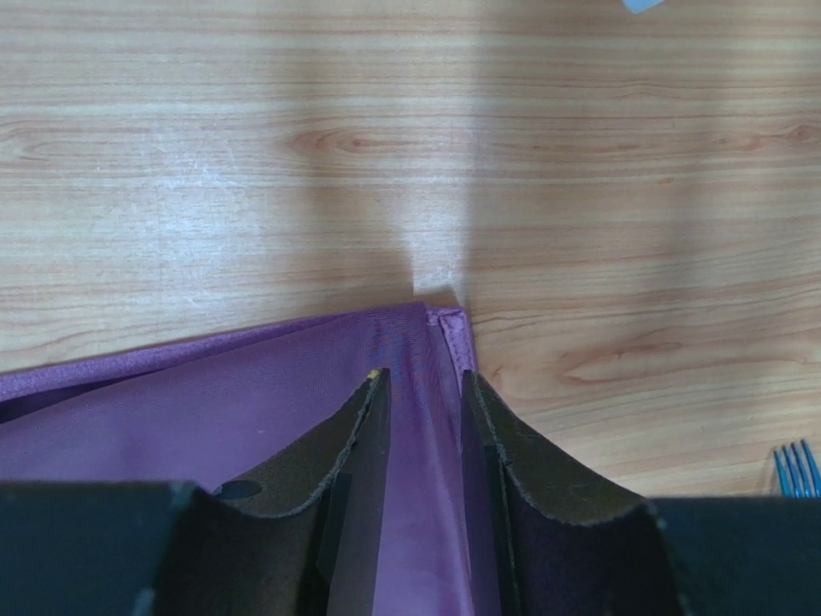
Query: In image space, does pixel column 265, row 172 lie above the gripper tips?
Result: Yes
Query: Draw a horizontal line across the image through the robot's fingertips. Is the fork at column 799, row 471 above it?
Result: No
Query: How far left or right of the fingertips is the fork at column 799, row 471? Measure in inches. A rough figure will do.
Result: Right: 7 inches
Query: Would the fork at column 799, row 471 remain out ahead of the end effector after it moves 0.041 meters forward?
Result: No
